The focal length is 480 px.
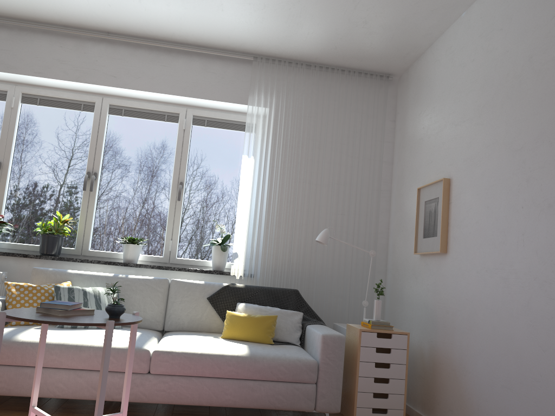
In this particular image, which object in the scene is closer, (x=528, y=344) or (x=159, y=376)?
(x=528, y=344)

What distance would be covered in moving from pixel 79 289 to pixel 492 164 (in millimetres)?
2860

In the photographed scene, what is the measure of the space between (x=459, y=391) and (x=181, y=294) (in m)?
2.08

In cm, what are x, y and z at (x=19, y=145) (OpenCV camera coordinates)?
(-230, -63, 429)

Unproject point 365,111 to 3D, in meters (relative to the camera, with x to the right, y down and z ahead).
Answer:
(0.81, -0.97, 4.43)

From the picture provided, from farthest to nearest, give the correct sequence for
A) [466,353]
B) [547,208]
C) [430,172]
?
1. [430,172]
2. [466,353]
3. [547,208]

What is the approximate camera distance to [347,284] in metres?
4.23

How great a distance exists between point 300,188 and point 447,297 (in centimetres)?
162

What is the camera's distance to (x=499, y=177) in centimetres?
278

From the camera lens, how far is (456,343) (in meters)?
3.05

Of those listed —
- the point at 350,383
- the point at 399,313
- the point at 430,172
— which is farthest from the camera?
the point at 399,313

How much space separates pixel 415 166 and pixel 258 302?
1.70 meters

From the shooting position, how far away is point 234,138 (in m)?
4.57

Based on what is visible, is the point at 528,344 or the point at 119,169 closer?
the point at 528,344

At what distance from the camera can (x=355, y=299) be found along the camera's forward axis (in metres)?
4.23

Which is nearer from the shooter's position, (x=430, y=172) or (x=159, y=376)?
(x=159, y=376)

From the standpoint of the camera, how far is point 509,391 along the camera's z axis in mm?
2492

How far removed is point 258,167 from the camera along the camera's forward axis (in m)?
4.26

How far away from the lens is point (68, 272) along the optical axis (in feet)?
12.1

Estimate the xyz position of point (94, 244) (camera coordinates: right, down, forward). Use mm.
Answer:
(-1636, 251, 4285)

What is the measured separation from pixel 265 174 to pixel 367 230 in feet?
3.43

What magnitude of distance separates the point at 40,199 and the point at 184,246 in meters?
1.33

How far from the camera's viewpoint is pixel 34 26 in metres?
4.09
